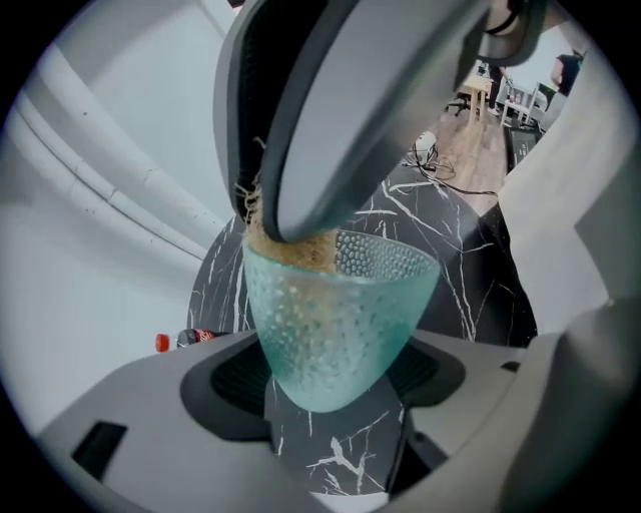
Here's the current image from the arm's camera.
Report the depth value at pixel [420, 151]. Around 102.7 cm.
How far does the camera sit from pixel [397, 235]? Around 25.8 cm.
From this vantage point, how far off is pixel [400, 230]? Around 26.0 cm.
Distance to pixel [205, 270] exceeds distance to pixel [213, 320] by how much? Around 9.9 cm.
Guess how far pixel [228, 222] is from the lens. Around 48.6 cm.
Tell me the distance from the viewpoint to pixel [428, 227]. Around 24.2 cm.
